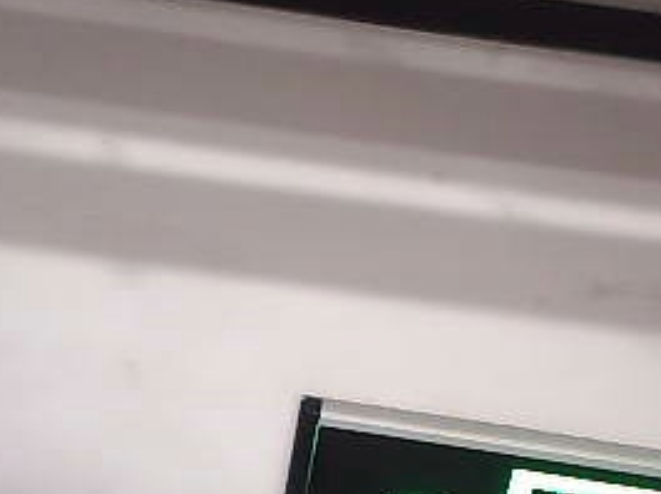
I need the actual distance from the spot at [428, 130] to the spot at [518, 383], not the on-screen one. (in centimetres) Roughly is fine. -> roughly 17 centimetres
If I'm looking through this camera, how far away is the spot at [495, 438]? (in centimetres) Roughly is fine. -> roughly 72 centimetres
Straight-line distance, the spot at [495, 438] to the spot at [272, 361]? (in centimetres) Roughly is fine. -> roughly 15 centimetres
The spot at [483, 73] is how far from the camera? (in centimetres) Roughly is fine. -> roughly 66 centimetres
